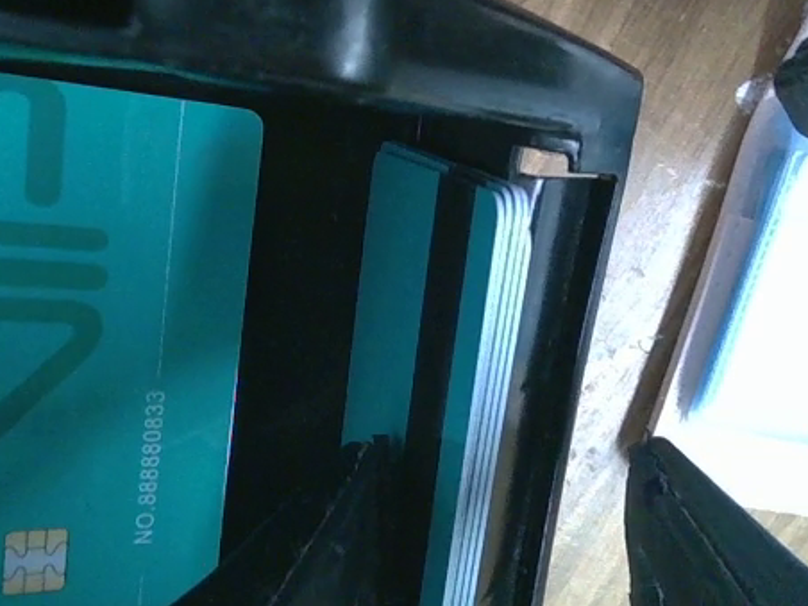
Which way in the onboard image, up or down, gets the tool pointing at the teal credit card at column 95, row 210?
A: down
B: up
B

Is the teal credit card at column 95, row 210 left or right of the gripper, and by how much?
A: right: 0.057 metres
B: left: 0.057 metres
B

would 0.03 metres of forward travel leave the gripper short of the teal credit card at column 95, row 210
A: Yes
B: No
B

